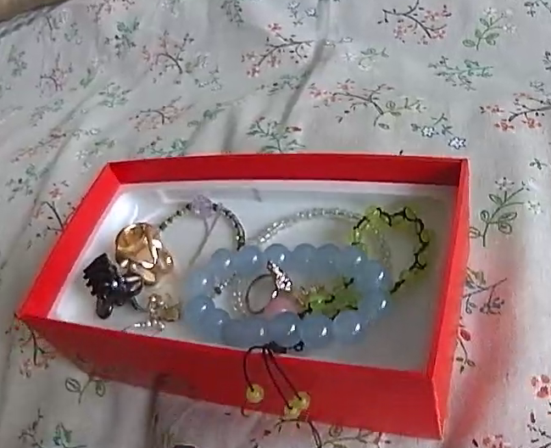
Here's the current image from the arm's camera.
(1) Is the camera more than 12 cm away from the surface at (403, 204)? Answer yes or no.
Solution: yes
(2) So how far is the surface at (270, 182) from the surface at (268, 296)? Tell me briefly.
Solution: Around 5.7 cm.
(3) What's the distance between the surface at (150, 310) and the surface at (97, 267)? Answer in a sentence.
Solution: The distance is about 3.1 cm.
